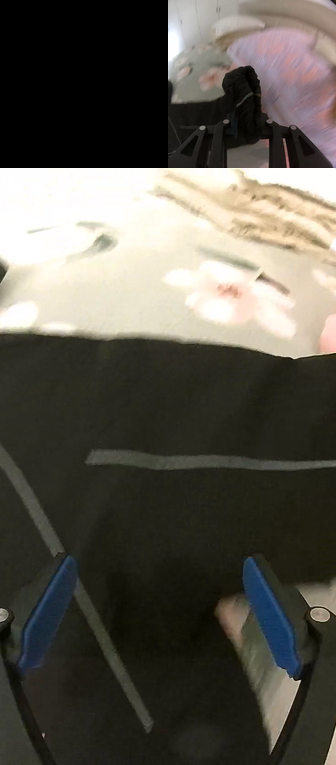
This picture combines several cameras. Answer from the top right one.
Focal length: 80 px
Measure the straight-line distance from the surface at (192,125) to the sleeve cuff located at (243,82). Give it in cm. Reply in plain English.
That's roughly 31.9 cm.
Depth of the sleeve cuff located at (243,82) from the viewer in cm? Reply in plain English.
It's 11.8 cm away.
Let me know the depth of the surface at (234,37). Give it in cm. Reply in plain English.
I'd estimate 60.0 cm.
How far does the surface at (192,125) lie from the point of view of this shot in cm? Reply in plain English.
About 23.3 cm from the camera.
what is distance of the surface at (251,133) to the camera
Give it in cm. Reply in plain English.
7.4 cm, roughly.
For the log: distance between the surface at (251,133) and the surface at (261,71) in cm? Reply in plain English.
Straight line: 14.1 cm.
